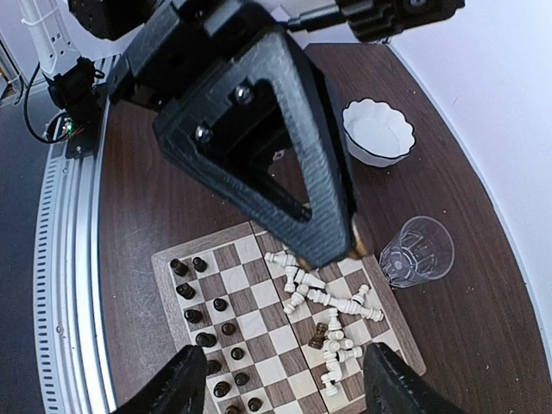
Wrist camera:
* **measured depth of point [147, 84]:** 0.09 meters.
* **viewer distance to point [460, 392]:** 0.32 meters.
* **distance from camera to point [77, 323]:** 0.32 meters.
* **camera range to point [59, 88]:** 0.36 meters.
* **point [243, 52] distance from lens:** 0.09 meters.
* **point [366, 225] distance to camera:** 0.42 meters.
